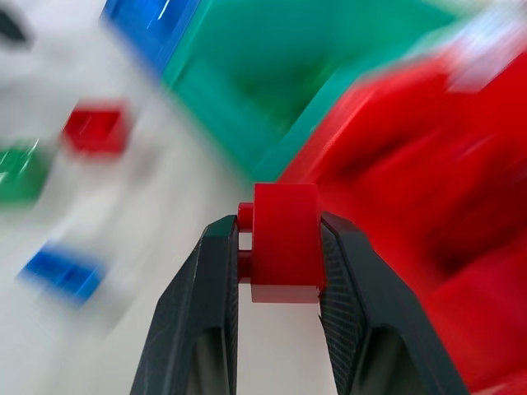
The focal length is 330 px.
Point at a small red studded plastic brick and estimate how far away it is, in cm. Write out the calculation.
Position in the image: (284, 242)
Opposite edges: (278, 183), (282, 302)
Span in pixels = √((282 − 278)² + (302 − 183)²) = 119 px
Actual span ≈ 3.4 cm
Depth = focal length × actual span ÷ span in pixels = 330 × 3.4 ÷ 119 = 9.4 cm
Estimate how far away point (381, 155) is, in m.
0.170
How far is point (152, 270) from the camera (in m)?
0.174
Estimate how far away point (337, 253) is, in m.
0.073
